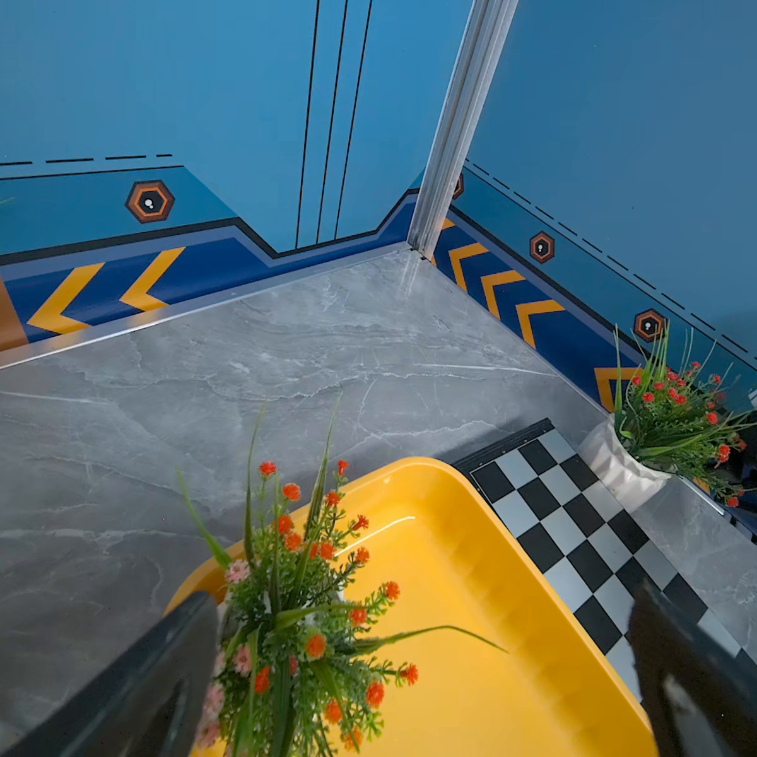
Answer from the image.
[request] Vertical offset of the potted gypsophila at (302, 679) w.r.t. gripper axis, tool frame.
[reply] Looks like 108 mm down.
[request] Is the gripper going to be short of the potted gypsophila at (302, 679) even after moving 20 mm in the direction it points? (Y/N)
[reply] Y
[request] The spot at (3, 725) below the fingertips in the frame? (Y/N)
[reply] Y.
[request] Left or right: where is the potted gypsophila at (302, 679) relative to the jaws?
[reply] Should be left.
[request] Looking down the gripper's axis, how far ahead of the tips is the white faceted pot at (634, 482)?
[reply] Roughly 297 mm ahead of the tips.
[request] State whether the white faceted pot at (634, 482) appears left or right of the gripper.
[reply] The answer is right.
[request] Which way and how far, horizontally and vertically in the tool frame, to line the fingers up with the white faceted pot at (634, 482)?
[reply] Move the gripper 226 mm right and 220 mm down.
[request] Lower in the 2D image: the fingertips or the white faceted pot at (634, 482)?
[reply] In the 2D image, the fingertips appear lower than the white faceted pot at (634, 482).
